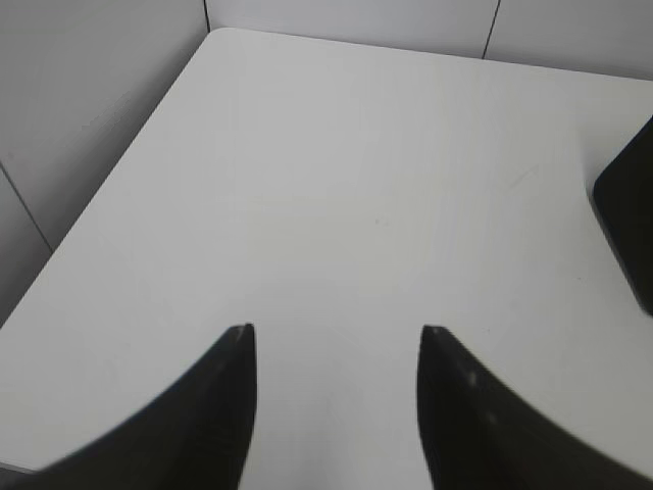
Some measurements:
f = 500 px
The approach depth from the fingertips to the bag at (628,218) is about 29.6 centimeters.
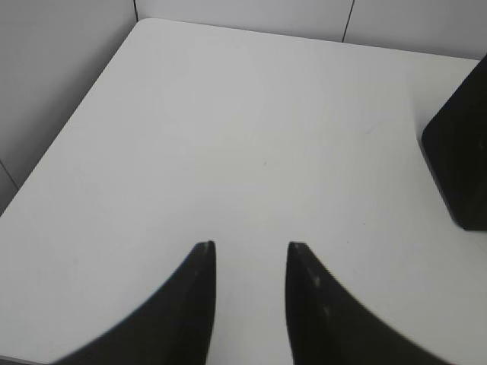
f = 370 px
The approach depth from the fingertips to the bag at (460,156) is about 28.7 centimeters.
